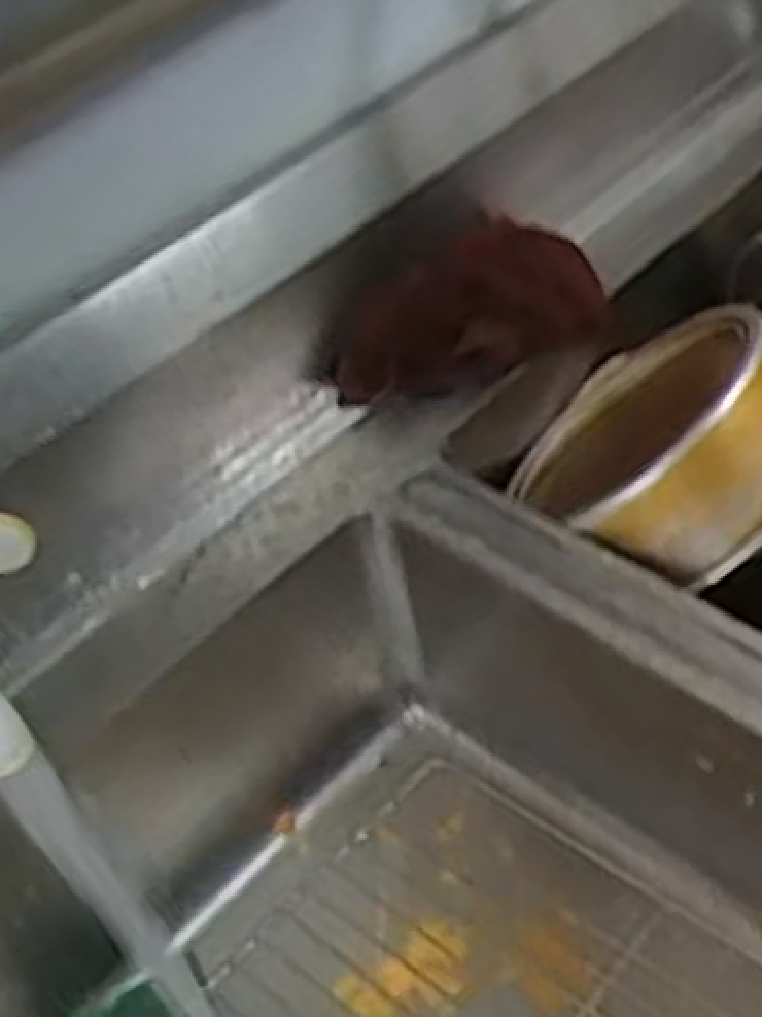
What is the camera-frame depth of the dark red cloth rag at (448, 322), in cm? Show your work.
Opposite edges: (321, 378), (590, 265)
Actual size across the line of sight: about 18.1 cm
Size in pixels = sqrt((590 - 321)^2 + (378 - 265)^2) = 292 px
Focal length: about 1340 px
Distance from the camera = focal length * actual size / size in pixels = 1340 * 18.1 / 292 = 83.1 cm
